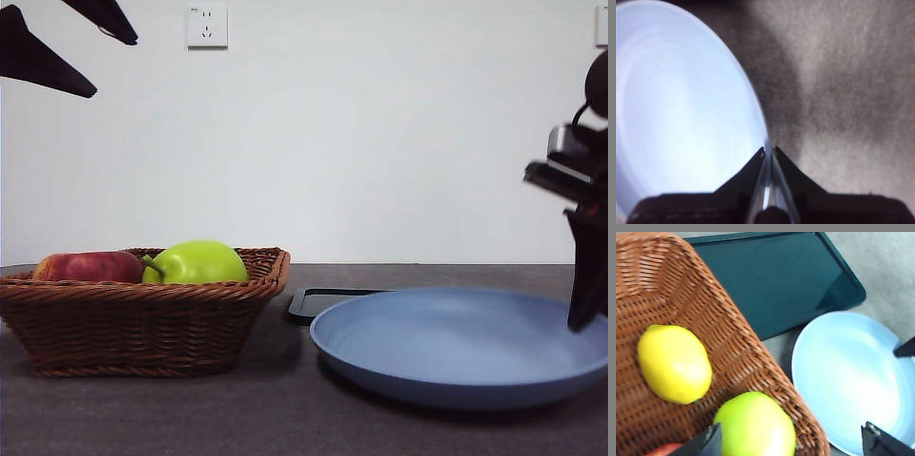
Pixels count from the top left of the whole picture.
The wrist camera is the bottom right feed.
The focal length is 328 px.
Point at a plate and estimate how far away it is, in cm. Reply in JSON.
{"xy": [845, 374], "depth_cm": 44.5}
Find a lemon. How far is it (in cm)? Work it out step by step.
Location: (674, 364)
Edges: (659, 325), (690, 402)
Size in the image = √((690 − 659)² + (402 − 325)²) = 83 px
True size ≈ 7.5 cm
Distance from the camera = focal length × true size ÷ size in the image = 328 × 7.5 ÷ 83 = 29.6 cm
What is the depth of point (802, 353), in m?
0.420
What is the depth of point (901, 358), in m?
0.480
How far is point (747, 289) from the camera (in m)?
0.435
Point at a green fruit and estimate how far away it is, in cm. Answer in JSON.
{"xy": [756, 441], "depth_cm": 25.8}
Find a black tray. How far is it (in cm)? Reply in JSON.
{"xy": [773, 273], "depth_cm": 46.9}
